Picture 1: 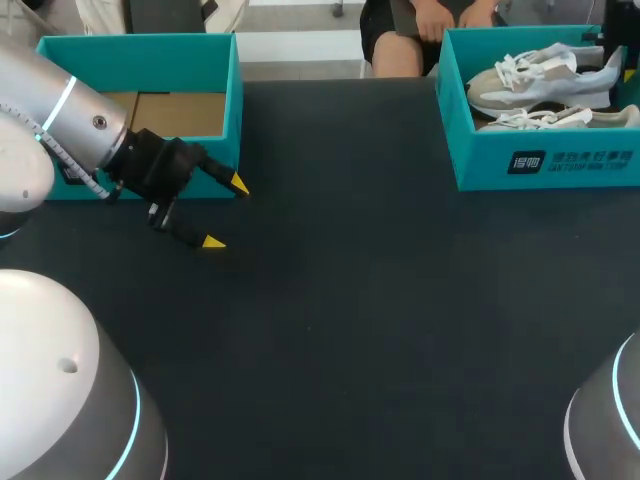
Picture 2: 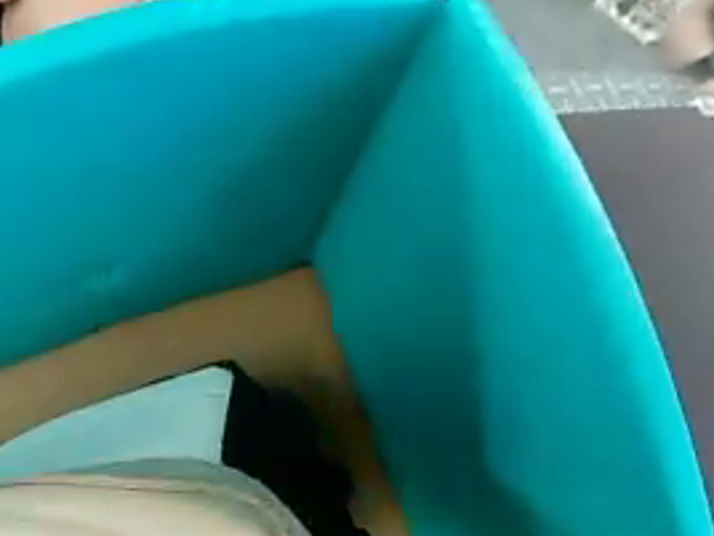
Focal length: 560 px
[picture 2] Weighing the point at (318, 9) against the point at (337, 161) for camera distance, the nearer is the point at (318, 9).
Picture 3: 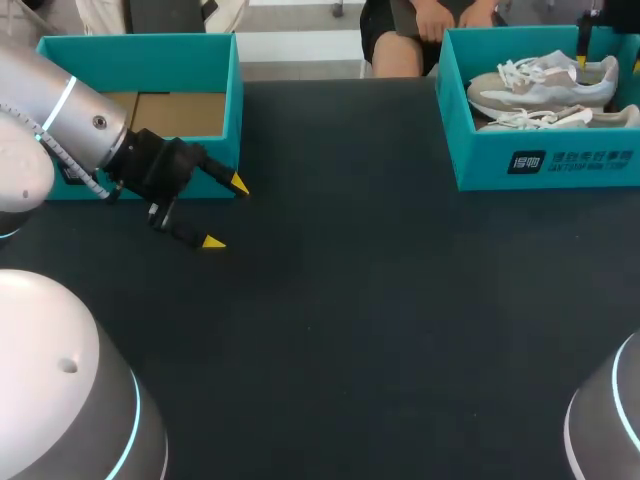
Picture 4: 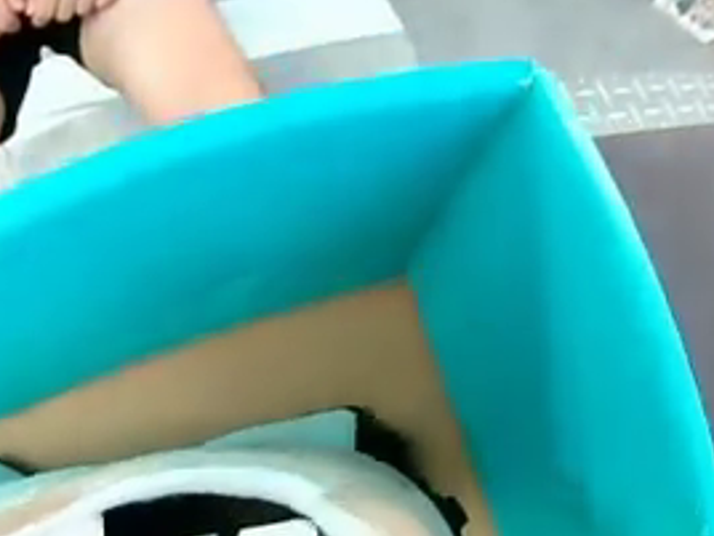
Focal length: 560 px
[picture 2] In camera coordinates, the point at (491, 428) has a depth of 11.4cm.
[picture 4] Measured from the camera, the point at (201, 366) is 21.5cm away.
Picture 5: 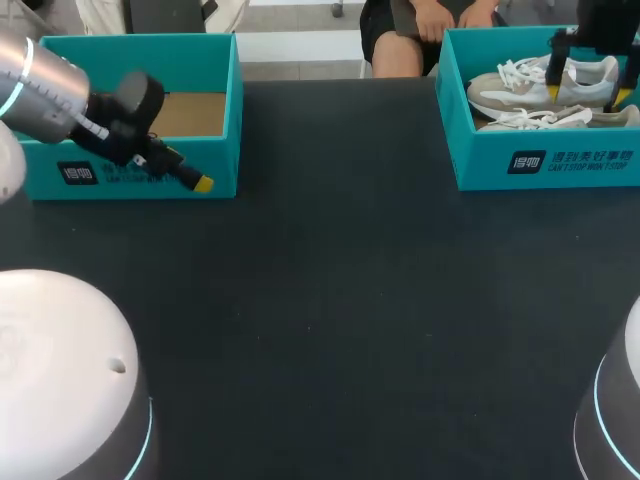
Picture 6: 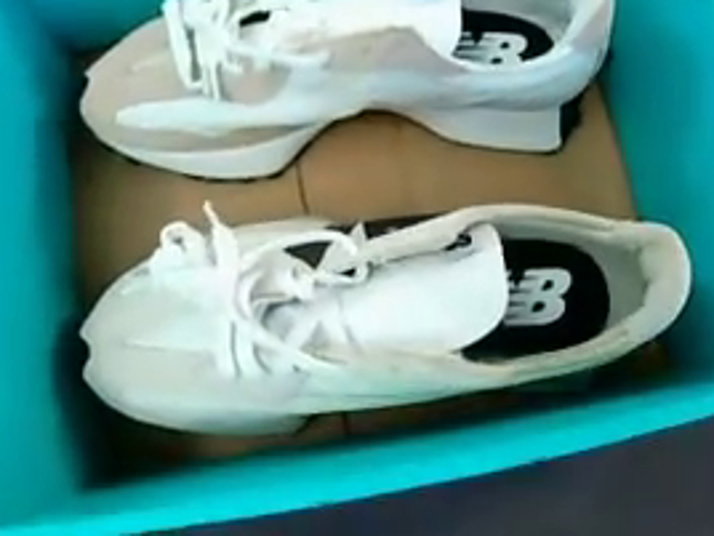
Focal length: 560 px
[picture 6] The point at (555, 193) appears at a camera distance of 33.4cm.
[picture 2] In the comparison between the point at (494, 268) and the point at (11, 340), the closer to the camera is the point at (494, 268).
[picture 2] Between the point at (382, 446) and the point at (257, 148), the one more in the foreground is the point at (257, 148).
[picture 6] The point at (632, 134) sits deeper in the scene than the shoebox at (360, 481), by 15.5cm.
